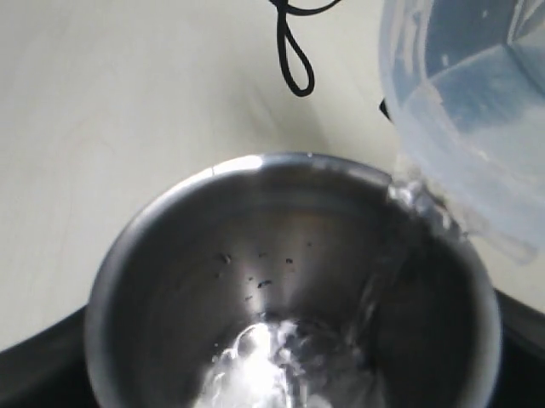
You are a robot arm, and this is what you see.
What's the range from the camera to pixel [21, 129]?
10.0 in
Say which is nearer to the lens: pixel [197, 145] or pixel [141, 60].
Pixel [197, 145]
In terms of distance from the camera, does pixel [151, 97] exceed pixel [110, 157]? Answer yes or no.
Yes
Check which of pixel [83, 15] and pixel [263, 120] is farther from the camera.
Pixel [83, 15]
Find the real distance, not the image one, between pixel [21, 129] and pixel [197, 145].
4.2 in
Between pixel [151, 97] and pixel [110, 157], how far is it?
2.5 in
